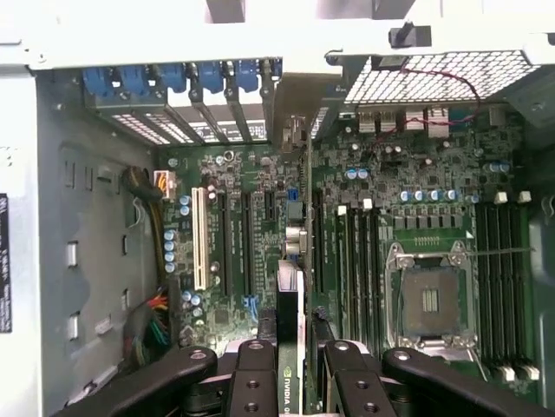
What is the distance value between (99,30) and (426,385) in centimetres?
18.5

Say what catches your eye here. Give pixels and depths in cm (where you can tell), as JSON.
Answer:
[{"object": "gpu", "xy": [294, 261]}, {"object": "empty processor socket", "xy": [431, 300], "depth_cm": 29.6}, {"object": "motherboard", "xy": [235, 235], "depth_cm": 29.9}]

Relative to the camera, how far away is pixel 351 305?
29.4cm

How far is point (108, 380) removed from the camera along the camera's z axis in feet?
0.679

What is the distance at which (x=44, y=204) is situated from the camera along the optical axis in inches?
6.38

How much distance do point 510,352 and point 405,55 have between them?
10.91 inches

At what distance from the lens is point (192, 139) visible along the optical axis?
0.919 feet

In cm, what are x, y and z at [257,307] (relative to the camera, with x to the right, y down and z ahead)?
(-1.7, 8.2, 29.7)

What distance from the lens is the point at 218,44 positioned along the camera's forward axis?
152 mm

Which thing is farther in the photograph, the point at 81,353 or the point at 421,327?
the point at 421,327

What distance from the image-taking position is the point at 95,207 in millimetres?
207

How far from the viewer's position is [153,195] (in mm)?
250

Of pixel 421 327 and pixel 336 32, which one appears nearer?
pixel 336 32

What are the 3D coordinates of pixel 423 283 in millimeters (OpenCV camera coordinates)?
(128, 62, 296)

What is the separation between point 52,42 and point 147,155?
141 millimetres

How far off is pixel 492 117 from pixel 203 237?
0.845 ft

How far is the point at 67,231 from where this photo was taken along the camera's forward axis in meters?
0.178

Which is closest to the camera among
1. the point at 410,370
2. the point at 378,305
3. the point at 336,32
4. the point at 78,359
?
the point at 410,370
